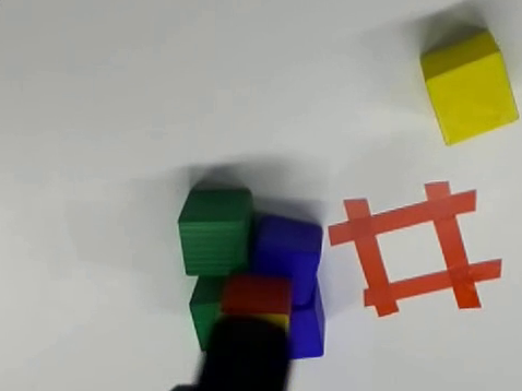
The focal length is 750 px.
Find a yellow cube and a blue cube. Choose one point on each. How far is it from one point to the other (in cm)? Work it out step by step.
Yellow cube: at (464, 66), depth ≈ 47.3 cm
Blue cube: at (285, 257), depth ≈ 56.1 cm
Offset across the image ≈ 16.3 cm
Depth offset = 56.1 - 47.3 = 8.8 cm
Distance = sqrt(offset across the image^2 + depth offset^2) = sqrt(16.3^2 + 8.8^2) = 18.5 cm
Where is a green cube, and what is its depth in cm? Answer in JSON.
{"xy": [208, 293], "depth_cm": 59.8}
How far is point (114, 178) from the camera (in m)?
0.591
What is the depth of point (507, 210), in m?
0.581
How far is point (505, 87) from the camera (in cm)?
47.8
